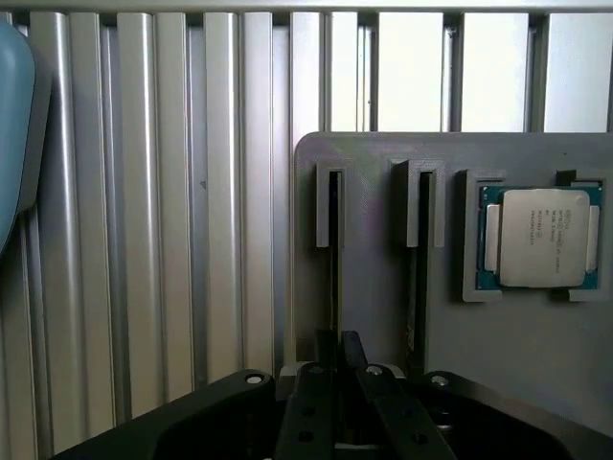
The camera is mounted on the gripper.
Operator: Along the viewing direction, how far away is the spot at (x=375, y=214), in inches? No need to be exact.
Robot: The camera is 7 inches from the spot at (x=375, y=214).
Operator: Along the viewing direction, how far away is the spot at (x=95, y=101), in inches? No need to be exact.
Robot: The camera is 7 inches from the spot at (x=95, y=101).
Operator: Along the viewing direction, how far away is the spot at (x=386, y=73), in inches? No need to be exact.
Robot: The camera is 7 inches from the spot at (x=386, y=73).
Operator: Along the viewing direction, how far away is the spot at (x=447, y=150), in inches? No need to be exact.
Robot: The camera is 7 inches from the spot at (x=447, y=150).
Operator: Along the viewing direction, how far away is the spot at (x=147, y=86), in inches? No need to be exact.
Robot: The camera is 7 inches from the spot at (x=147, y=86).
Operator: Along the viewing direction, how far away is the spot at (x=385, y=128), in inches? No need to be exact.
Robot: The camera is 7 inches from the spot at (x=385, y=128).
